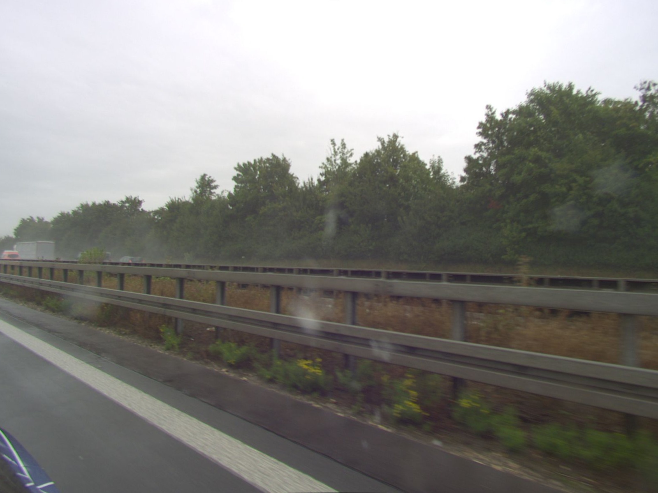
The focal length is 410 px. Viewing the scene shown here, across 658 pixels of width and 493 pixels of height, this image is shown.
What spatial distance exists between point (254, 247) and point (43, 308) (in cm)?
3498

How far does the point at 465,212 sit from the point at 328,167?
13877 mm

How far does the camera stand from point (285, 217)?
43688 millimetres

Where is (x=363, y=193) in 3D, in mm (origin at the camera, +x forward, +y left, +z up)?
(36779, -3100, 4613)

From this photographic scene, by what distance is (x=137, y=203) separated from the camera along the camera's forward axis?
253 feet

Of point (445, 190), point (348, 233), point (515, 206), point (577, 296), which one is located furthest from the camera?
point (348, 233)

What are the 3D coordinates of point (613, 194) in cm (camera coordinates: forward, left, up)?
(2292, -1611, 290)

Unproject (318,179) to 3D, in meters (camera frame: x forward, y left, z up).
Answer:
(45.90, 1.22, 7.27)

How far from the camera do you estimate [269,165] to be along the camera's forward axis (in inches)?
1844

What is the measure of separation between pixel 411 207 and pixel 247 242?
22.4 meters

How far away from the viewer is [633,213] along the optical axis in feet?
73.8

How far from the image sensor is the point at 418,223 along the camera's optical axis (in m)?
31.2

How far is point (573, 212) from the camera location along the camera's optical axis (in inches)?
936

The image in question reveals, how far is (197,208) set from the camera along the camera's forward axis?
193 ft

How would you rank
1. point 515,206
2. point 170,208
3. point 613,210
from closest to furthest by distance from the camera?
1. point 613,210
2. point 515,206
3. point 170,208

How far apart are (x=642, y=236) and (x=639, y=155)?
18.5 ft

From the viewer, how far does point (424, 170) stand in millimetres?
34549

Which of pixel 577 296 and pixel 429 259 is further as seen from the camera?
pixel 429 259

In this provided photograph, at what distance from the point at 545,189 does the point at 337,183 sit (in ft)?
82.2

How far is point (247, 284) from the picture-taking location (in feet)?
18.7

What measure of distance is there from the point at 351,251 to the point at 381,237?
125 inches

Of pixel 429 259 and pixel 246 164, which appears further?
pixel 246 164

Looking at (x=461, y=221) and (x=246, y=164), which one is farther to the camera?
(x=246, y=164)
